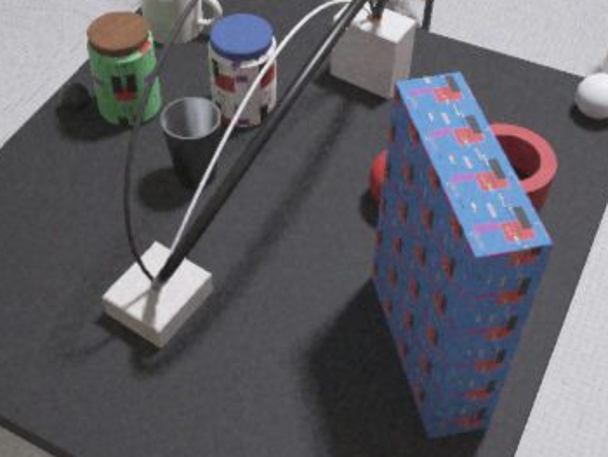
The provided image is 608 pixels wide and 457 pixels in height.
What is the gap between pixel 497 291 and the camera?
28.48 inches

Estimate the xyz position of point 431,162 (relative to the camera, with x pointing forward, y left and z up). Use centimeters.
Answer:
(74.1, -10.2, 5.3)

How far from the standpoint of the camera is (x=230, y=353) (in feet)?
3.145

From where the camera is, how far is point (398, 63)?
1171 millimetres

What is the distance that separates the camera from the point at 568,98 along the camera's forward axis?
3.980ft

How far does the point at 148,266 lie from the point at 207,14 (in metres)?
0.489

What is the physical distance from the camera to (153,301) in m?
0.955

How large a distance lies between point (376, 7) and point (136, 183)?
1.223 feet

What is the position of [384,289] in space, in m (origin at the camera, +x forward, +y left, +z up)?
(0.973, -0.084, -0.064)

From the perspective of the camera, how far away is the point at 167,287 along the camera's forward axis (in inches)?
38.07

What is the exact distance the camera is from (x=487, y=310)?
2.436 feet

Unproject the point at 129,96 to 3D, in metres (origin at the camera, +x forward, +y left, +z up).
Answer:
(1.122, 0.219, 0.166)

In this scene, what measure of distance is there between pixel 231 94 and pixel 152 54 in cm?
11.2

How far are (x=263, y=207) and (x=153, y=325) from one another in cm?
22.2

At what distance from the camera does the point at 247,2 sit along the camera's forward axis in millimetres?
1336

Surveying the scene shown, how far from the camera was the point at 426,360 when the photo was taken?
0.863m

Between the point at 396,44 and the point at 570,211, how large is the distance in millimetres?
288
